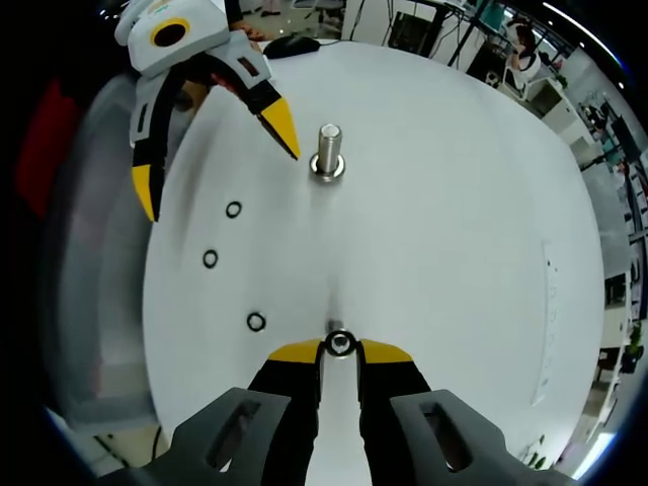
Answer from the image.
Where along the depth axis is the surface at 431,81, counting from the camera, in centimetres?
Approximately 29.1 centimetres.
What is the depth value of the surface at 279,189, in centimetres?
Its depth is about 21.2 centimetres.
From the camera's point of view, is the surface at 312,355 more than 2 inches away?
yes
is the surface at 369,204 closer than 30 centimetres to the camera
yes
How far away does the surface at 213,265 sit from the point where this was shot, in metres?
Roughly 0.190 metres from the viewpoint.
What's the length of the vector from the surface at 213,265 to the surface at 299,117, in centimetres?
Just about 20.5 centimetres.
